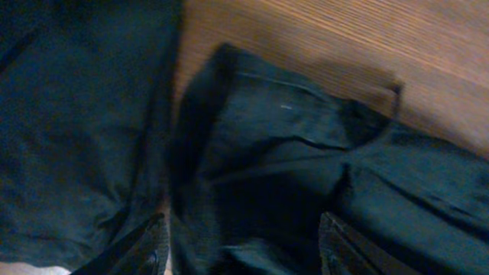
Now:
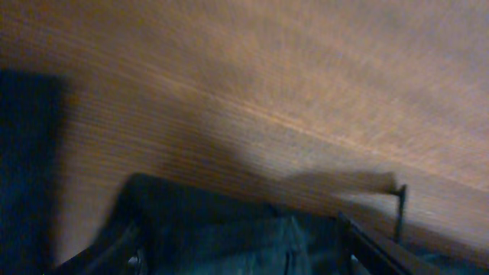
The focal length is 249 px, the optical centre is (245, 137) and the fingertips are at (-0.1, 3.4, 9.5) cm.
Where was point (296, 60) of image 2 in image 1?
out of view
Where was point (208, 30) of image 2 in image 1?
out of view
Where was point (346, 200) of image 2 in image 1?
[357, 88]
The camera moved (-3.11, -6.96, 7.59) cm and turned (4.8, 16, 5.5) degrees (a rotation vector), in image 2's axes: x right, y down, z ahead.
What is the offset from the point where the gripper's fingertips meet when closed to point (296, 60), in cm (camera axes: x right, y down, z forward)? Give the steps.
Same point in image 1: out of view, so can't triangulate
Depth by eye ≈ 14.3 cm
Right of the camera = (x - centre x) · depth / focal length = (296 - 245) · 14.3 / 249 = 2.9 cm
Down from the camera = (y - centre y) · depth / focal length = (60 - 137) · 14.3 / 249 = -4.4 cm
From the fingertips = (right, down, depth) - fingertips = (2.9, -4.4, 14.3) - (-0.1, 3.4, 9.5) = (3.0, -7.8, 4.8) cm
Would the fingertips close on that exact spot? no
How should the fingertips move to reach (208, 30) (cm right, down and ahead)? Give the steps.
Same point in image 1: out of view, so can't triangulate
Depth by eye ≈ 13.2 cm
Right of the camera = (x - centre x) · depth / focal length = (208 - 245) · 13.2 / 249 = -2.0 cm
Down from the camera = (y - centre y) · depth / focal length = (30 - 137) · 13.2 / 249 = -5.7 cm
From the fingertips = (right, down, depth) - fingertips = (-2.0, -5.7, 13.2) - (-0.1, 3.4, 9.5) = (-1.9, -9.1, 3.7) cm
Would the fingertips close on that exact spot? no
